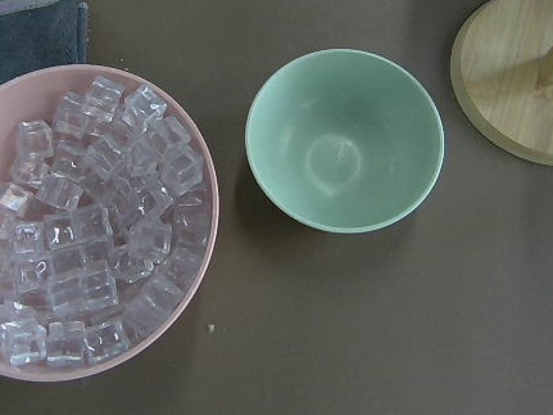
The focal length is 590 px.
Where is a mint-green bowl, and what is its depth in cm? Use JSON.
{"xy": [347, 136], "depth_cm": 45.5}
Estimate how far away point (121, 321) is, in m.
0.36
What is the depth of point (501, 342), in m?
0.41
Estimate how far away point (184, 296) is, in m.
0.35
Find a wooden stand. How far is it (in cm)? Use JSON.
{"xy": [540, 53], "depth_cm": 46.4}
